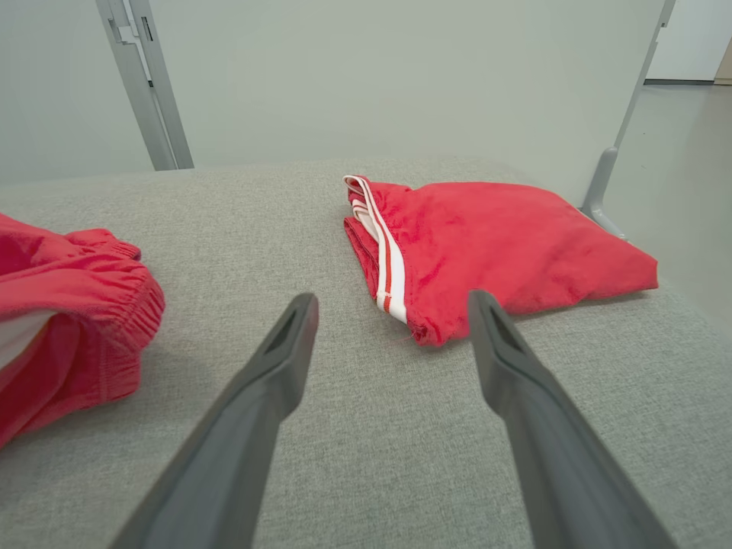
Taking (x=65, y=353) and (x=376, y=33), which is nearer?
(x=65, y=353)

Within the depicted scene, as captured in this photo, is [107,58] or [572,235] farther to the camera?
[107,58]

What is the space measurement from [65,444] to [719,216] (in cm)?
222.0

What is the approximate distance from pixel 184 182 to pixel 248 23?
1.317 ft

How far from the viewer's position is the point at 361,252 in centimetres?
28.5

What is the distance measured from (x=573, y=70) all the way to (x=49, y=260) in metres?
0.934

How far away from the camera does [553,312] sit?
0.819 ft

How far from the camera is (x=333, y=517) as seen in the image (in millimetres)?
163

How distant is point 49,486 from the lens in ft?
0.552

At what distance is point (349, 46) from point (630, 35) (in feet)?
1.928

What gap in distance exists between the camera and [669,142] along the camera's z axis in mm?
2240

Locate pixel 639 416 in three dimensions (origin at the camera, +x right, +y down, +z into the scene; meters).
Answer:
(0.147, 0.076, 0.194)

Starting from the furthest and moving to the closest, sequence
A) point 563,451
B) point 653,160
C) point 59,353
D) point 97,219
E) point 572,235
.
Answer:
point 653,160, point 97,219, point 572,235, point 59,353, point 563,451

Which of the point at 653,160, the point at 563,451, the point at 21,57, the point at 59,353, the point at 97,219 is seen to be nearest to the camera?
the point at 563,451

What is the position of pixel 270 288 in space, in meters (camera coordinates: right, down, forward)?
(-0.065, 0.010, 0.261)

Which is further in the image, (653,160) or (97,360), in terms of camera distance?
(653,160)

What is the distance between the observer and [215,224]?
1.065ft

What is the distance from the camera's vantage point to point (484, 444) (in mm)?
184

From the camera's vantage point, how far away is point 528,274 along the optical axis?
0.791 ft

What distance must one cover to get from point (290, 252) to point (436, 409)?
0.528 ft

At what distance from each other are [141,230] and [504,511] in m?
0.323

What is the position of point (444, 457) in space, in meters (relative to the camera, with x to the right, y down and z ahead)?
(0.038, 0.089, 0.180)

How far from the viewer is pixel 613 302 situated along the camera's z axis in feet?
0.848
